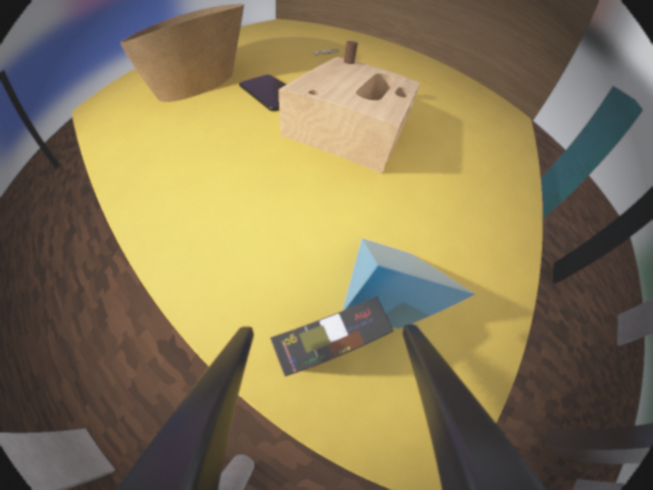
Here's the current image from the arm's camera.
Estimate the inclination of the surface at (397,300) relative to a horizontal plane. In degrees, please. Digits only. 90
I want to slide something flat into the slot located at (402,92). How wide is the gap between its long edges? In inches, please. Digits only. 0.7
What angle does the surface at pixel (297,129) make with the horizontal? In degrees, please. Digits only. 90
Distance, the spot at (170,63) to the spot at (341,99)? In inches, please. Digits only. 12.5
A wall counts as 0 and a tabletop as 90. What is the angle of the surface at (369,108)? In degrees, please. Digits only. 89
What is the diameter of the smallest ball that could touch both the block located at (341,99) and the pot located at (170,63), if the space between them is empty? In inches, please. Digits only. 7.8
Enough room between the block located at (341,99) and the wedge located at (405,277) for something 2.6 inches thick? yes
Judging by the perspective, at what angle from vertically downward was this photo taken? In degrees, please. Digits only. 28
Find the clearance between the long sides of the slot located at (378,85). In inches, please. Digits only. 1.3
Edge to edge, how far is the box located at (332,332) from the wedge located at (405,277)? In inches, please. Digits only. 0.2
